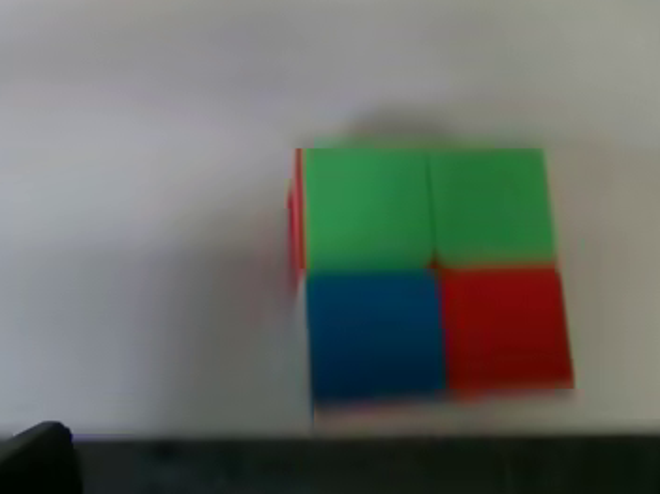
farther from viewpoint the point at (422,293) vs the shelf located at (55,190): The shelf located at (55,190).
